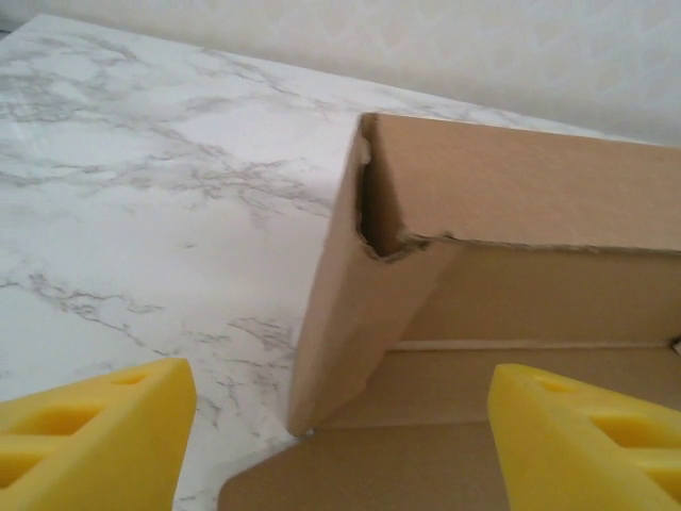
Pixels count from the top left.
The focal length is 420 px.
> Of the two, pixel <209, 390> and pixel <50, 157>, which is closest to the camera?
pixel <209, 390>
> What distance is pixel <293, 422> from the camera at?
about 209 mm
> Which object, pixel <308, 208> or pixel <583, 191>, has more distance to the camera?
pixel <308, 208>
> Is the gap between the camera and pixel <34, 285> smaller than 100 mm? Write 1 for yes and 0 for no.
0
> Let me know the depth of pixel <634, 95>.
about 486 mm
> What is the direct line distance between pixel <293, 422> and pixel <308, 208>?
about 166 mm
